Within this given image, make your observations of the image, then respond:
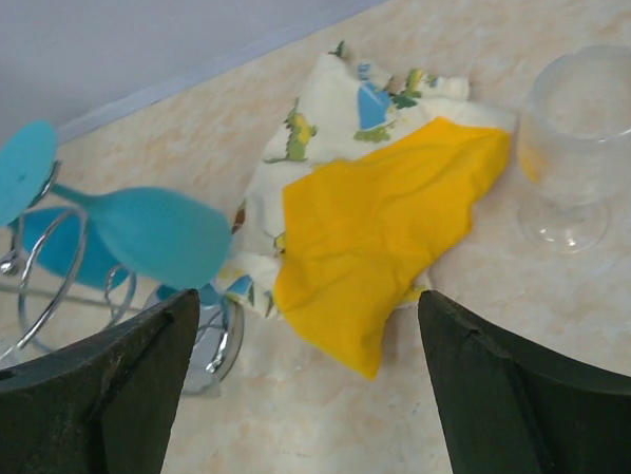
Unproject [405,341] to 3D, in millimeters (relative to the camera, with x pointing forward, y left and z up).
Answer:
(381, -84, -97)

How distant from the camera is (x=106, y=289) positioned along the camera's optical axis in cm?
40.6

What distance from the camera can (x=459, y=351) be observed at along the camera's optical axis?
10.6 centimetres

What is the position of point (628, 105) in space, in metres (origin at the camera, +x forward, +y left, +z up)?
(0.201, -0.155, 0.065)

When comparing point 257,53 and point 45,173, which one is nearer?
point 45,173

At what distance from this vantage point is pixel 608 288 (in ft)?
1.071

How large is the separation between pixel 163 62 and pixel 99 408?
656mm

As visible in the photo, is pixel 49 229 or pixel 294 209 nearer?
pixel 49 229

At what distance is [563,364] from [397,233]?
0.306 m

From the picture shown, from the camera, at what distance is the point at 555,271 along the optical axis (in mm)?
346

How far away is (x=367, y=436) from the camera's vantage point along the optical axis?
369mm

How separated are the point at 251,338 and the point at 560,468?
1.338 feet

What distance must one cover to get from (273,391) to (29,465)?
381 millimetres

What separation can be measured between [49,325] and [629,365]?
2.290 ft

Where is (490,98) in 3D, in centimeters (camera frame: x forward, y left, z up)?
(42.2, -18.0, 14.3)

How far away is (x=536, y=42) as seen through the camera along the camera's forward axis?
1.379ft

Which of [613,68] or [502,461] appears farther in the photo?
[613,68]

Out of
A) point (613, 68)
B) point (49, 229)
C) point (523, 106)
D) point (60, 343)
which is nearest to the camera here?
point (613, 68)

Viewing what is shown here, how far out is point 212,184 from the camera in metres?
0.553

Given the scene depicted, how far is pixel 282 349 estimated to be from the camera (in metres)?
0.432

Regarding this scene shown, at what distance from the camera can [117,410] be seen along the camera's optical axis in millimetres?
85

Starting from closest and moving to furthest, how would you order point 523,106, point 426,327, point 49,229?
point 426,327
point 49,229
point 523,106

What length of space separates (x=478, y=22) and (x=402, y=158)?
199mm
